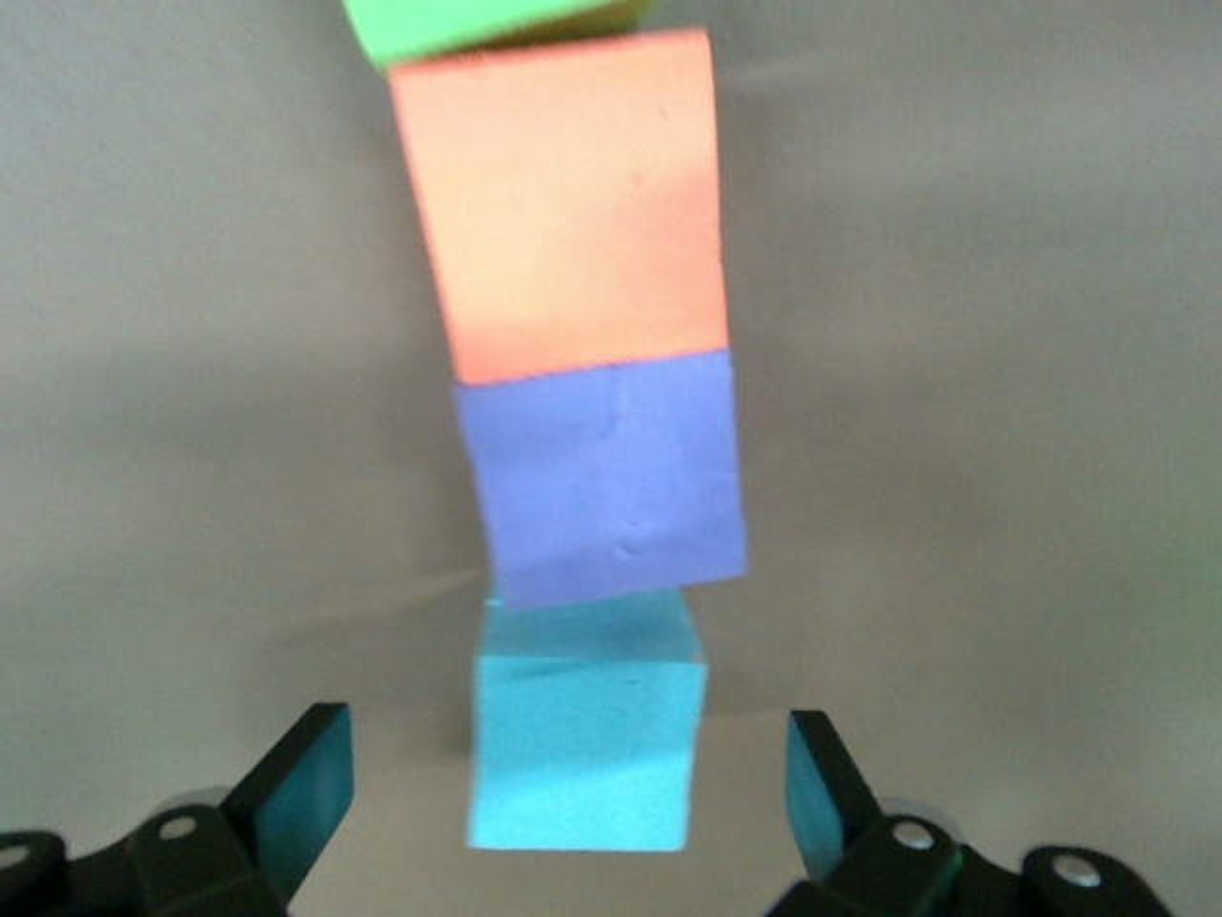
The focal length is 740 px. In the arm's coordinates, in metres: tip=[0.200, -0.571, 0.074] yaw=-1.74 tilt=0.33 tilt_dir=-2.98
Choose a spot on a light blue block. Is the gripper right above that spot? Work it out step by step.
Light blue block: pixel (587, 688)
Going straight down, the gripper lands at: (565, 677)
Error right in the image ≈ 0.006 m
Error up in the image ≈ -0.004 m
Image right, in the arm's axes = (cos(yaw), sin(yaw)) = (cos(-1.74), sin(-1.74)) = (-0.168, -0.986)
Image up, in the arm's axes = (-sin(yaw), cos(yaw)) = (0.986, -0.168)
Move = error right × image right + error up × image up = 0.006 × (-0.168, -0.986) + (-0.004) × (0.986, -0.168) = (-0.005, -0.005) m
Target = tip + move = (0.200, -0.571) + (-0.005, -0.005) = (0.195, -0.576) m
Distance to move = √((-0.005)² + (-0.005)²) = 0.007 m
Lined up (within 0.02 m)? 0.007 < 0.02, so yes
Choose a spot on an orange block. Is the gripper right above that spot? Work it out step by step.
Orange block: pixel (562, 161)
Going straight down, the gripper lands at: (565, 677)
Error right in the image ≈ 0.006 m
Error up in the image ≈ 0.120 m
Image right, in the arm's axes = (cos(yaw), sin(yaw)) = (cos(-1.74), sin(-1.74)) = (-0.168, -0.986)
Image up, in the arm's axes = (-sin(yaw), cos(yaw)) = (0.986, -0.168)
Move = error right × image right + error up × image up = 0.006 × (-0.168, -0.986) + 0.120 × (0.986, -0.168) = (0.117, -0.026) m
Target = tip + move = (0.200, -0.571) + (0.117, -0.026) = (0.317, -0.597) m
Distance to move = √(0.117² + (-0.026)²) = 0.120 m
Lined up (within 0.02 m)? 0.120 ≥ 0.02, so no
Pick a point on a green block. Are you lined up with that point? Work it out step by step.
Green block: pixel (396, 29)
Going straight down, the gripper lands at: (565, 677)
Error right in the image ≈ -0.022 m
Error up in the image ≈ 0.141 m
Image right, in the arm's axes = (cos(yaw), sin(yaw)) = (cos(-1.74), sin(-1.74)) = (-0.168, -0.986)
Image up, in the arm's axes = (-sin(yaw), cos(yaw)) = (0.986, -0.168)
Move = error right × image right + error up × image up = -0.022 × (-0.168, -0.986) + 0.141 × (0.986, -0.168) = (0.143, -0.002) m
Target = tip + move = (0.200, -0.571) + (0.143, -0.002) = (0.343, -0.573) m
Distance to move = √(0.143² + (-0.002)²) = 0.143 m
Lined up (within 0.02 m)? 0.143 ≥ 0.02, so no
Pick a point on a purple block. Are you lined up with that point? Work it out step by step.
Purple block: pixel (604, 467)
Going straight down, the gripper lands at: (565, 677)
Error right in the image ≈ 0.012 m
Error up in the image ≈ 0.055 m
Image right, in the arm's axes = (cos(yaw), sin(yaw)) = (cos(-1.74), sin(-1.74)) = (-0.168, -0.986)
Image up, in the arm's axes = (-sin(yaw), cos(yaw)) = (0.986, -0.168)
Move = error right × image right + error up × image up = 0.012 × (-0.168, -0.986) + 0.055 × (0.986, -0.168) = (0.052, -0.021) m
Target = tip + move = (0.200, -0.571) + (0.052, -0.021) = (0.252, -0.592) m
Distance to move = √(0.052² + (-0.021)²) = 0.056 m
Lined up (within 0.02 m)? 0.056 ≥ 0.02, so no
